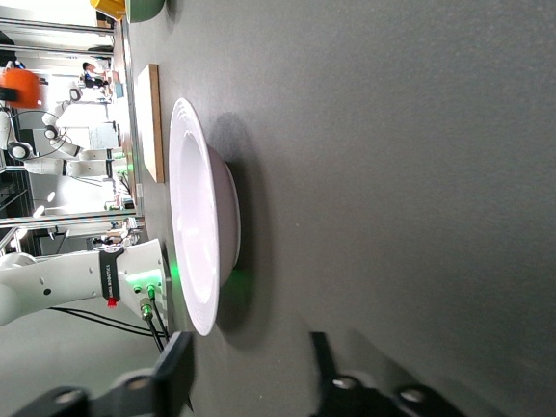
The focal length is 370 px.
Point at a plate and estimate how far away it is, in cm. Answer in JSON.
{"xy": [198, 219], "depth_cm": 40.7}
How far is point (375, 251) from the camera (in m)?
0.153
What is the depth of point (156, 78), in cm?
73.0
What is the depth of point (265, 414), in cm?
30.1
